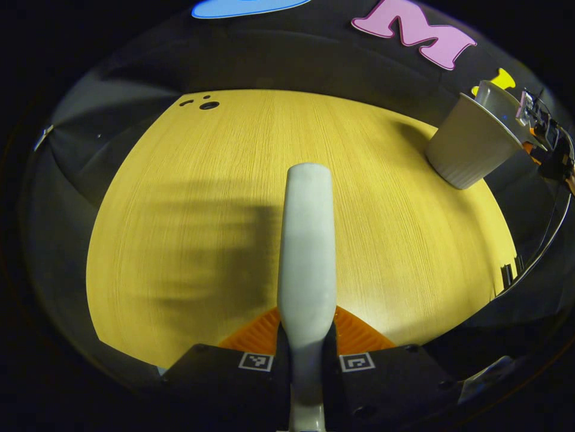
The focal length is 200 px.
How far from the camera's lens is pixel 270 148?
1.089 feet

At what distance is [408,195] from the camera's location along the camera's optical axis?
317 mm

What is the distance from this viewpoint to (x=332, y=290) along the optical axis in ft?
0.345

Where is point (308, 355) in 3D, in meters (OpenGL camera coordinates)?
(0.010, -0.094, -0.085)

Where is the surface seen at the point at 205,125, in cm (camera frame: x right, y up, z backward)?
(-18.8, 22.9, -35.6)

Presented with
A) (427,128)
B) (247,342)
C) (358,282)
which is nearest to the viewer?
(247,342)

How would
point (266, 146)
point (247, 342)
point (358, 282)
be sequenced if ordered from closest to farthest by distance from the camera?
point (247, 342)
point (358, 282)
point (266, 146)

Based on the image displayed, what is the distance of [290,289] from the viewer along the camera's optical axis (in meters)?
0.104

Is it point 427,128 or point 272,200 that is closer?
point 272,200

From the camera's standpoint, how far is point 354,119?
0.432 meters

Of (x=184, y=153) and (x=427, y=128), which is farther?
(x=427, y=128)

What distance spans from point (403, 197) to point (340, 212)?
0.480ft

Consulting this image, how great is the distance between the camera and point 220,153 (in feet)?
1.032

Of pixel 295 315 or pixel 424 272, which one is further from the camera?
pixel 424 272

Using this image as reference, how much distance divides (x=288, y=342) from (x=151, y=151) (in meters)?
0.427

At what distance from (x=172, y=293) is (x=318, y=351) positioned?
0.648ft

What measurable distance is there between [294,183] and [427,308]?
0.294 metres

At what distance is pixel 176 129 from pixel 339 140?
14.48 inches

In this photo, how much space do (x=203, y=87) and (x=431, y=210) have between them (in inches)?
28.53

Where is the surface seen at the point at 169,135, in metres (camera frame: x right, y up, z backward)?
(-0.267, 0.202, -0.332)

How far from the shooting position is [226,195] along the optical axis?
272 millimetres

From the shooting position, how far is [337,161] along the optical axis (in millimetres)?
335

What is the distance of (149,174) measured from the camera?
276mm
